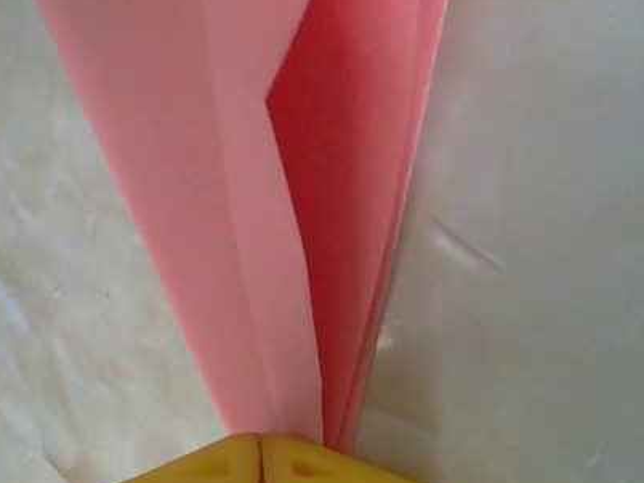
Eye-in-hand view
1. Can you tell how far the spot at pixel (20,395) is from the camera in cm? Tell me briefly.
Somewhere near 13.6 centimeters.
2. the spot at pixel (438,334) further from lens than the spot at pixel (140,129)
No.
3. Of the spot at pixel (599,92) and the spot at pixel (185,10), which sits deeper in the scene? Answer in a sentence.
The spot at pixel (185,10) is the more distant one.
